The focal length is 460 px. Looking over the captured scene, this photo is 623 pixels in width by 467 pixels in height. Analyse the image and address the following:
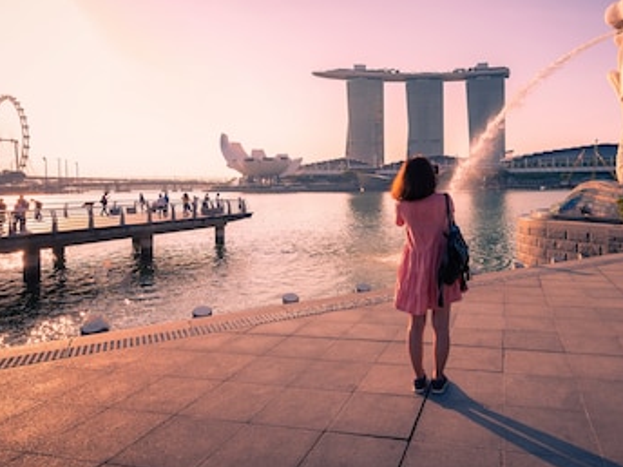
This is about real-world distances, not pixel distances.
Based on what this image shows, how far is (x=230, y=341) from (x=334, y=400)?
2200mm

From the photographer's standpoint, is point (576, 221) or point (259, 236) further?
point (259, 236)

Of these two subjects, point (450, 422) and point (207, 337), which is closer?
point (450, 422)

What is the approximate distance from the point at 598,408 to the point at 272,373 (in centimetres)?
304

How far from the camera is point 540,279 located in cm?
836

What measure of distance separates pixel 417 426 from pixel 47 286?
925 inches

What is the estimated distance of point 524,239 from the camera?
837 inches

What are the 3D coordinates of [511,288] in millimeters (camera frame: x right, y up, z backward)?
(3609, -1005, -7806)

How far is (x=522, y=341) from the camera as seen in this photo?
5222mm

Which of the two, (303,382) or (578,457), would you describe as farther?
(303,382)

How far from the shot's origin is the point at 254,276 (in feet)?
80.7

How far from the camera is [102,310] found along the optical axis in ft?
63.2

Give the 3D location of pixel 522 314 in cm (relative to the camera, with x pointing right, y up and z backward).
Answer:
(306, -118, -628)

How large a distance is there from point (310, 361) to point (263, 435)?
1464 millimetres

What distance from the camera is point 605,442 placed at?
3.05 m

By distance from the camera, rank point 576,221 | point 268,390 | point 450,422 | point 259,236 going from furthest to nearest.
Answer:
1. point 259,236
2. point 576,221
3. point 268,390
4. point 450,422

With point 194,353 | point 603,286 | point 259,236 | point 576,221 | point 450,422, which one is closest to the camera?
point 450,422

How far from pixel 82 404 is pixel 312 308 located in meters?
3.13

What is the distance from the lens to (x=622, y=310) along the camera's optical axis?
614 centimetres

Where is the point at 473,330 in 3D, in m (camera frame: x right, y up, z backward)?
(2.12, -1.26, -5.76)

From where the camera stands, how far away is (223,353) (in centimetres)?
564

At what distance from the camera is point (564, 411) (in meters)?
3.54

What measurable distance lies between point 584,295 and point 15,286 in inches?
938
